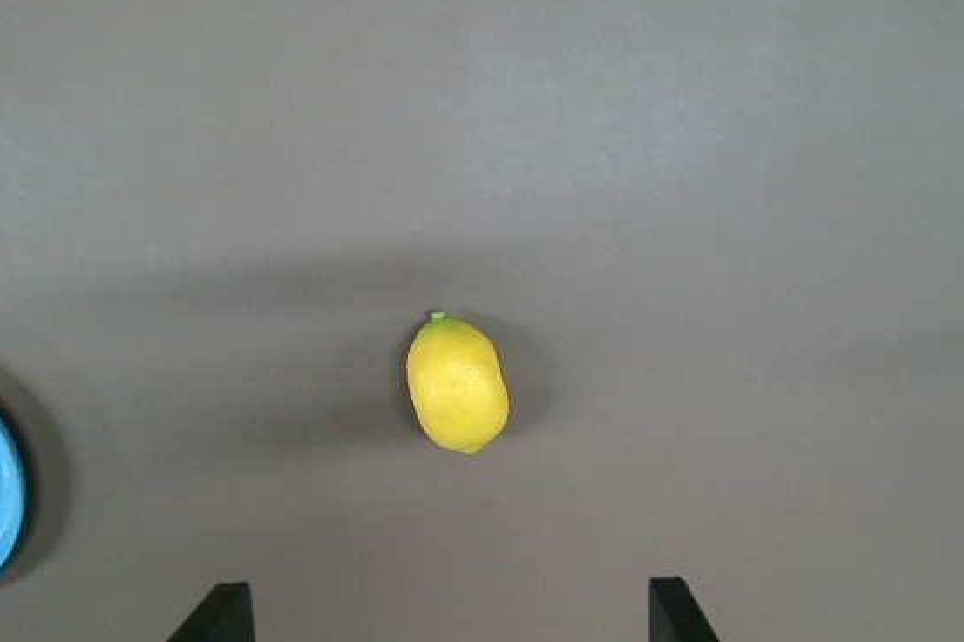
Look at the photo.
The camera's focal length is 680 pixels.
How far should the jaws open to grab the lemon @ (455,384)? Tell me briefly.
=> The physical width of the lemon @ (455,384) comes out to 5.8 cm.
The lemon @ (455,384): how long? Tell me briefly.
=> A ruler laid along the lemon @ (455,384) would read about 9.2 cm.
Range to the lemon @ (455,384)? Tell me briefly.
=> The lemon @ (455,384) sits 41.4 cm from the camera.
